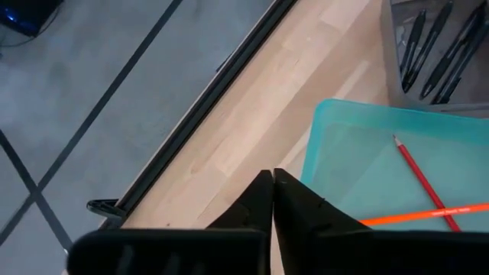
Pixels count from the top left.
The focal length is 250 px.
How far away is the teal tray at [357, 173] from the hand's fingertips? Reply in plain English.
That's about 260 millimetres.
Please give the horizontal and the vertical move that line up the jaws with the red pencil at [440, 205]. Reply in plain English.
219 millimetres to the right and 117 millimetres down, then it's aligned.
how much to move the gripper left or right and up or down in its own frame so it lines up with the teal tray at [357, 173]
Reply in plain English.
In gripper coordinates, pointing the fingers straight at the teal tray at [357, 173] calls for a shift of 137 millimetres to the right and 99 millimetres down.
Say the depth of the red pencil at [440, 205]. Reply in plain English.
Maybe 290 millimetres.
